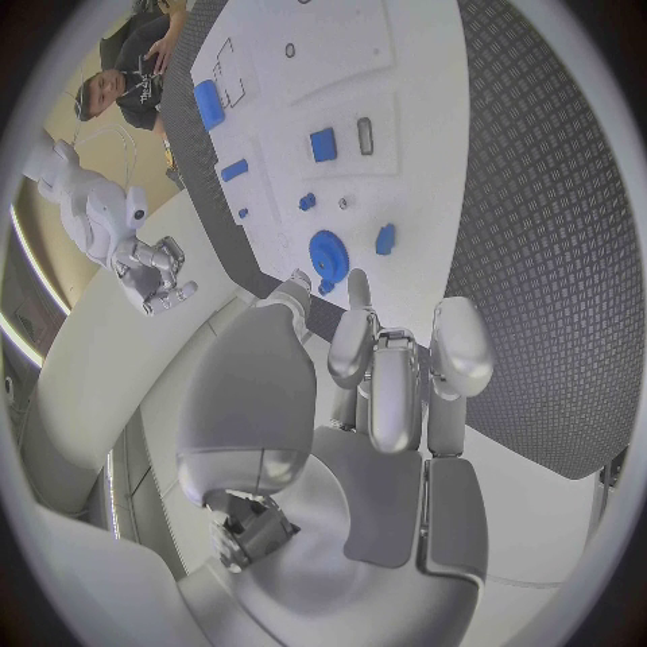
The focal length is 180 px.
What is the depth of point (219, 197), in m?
0.34
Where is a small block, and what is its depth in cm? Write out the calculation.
Position in the image: (324, 143)
Edges: (321, 130), (326, 161)
Span in pixels = sqrt((326 - 321)^2 + (161 - 130)^2) = 31 px
True span ≈ 2.2 cm
Depth = focal length * true span / span in pixels = 180 * 2.2 / 31 = 12.8 cm
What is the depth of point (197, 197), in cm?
42.4
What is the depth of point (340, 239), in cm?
20.7
